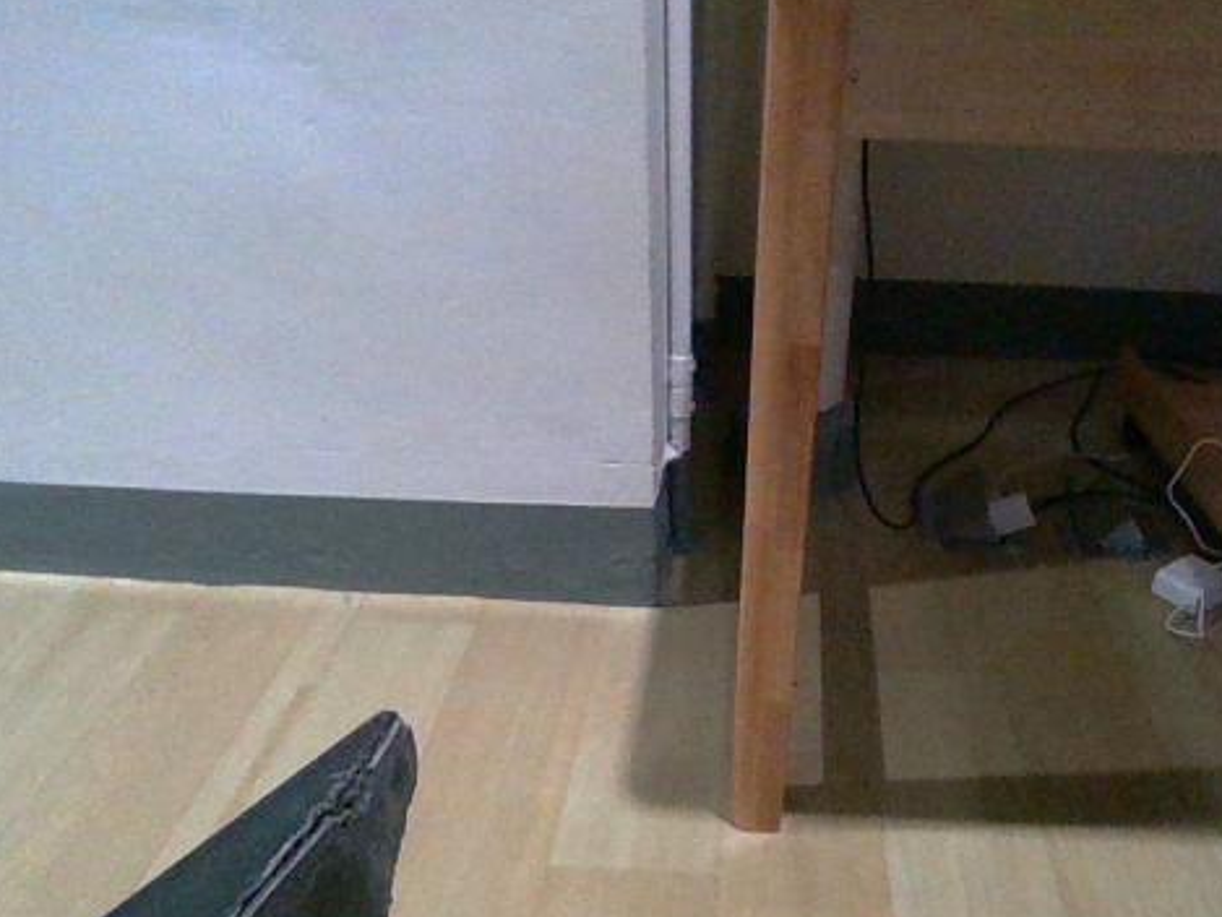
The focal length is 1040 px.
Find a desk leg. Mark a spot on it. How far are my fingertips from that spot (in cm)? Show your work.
Where the fingertips would meet: at (824, 760), depth ≈ 10.2 cm
Desk leg: at (777, 423), depth ≈ 59.4 cm
Forward = object depth - fingertip depth = 59.4 - 10.2 = 49.2 cm
Right of the fingertips ≈ 1.6 cm
Down from the fingertips ≈ -8.9 cm
Total distance = √(forward² + right² + down²) = √(49.2² + 1.6² + (-8.9)²) = 50.0 cm
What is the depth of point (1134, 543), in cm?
113.3
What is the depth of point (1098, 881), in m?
0.737
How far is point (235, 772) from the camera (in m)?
0.812
